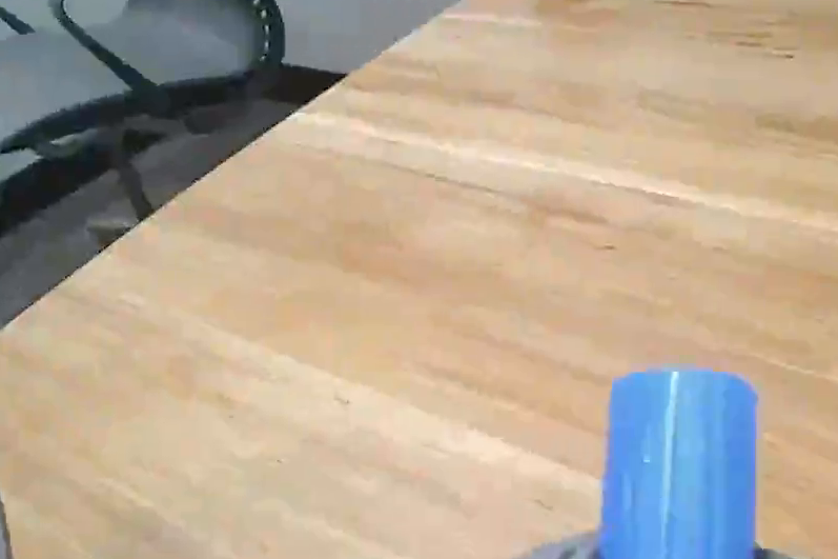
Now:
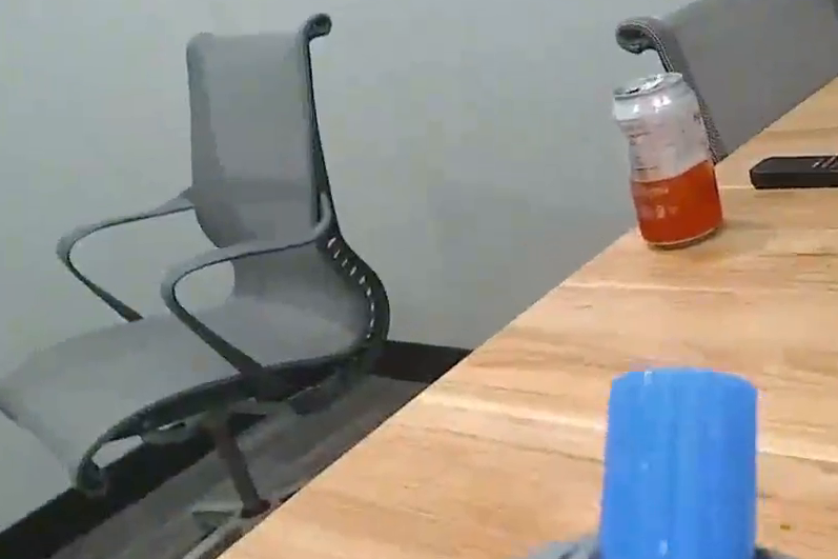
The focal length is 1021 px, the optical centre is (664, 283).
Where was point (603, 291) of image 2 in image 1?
[479, 24]
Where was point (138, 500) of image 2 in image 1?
[35, 215]
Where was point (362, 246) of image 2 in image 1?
out of view
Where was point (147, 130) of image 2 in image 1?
out of view
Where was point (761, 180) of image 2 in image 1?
out of view
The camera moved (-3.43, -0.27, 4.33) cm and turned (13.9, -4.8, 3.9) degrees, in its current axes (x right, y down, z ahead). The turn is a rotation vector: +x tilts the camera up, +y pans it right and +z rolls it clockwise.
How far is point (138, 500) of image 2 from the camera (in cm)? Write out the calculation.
Match in image 1: (35, 215)
Lens distortion: too large to triangulate
Estimated depth ≈ 214.1 cm
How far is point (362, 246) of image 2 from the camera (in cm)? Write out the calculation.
Match in image 1: out of view, so can't triangulate
Estimated depth ≈ 222.3 cm
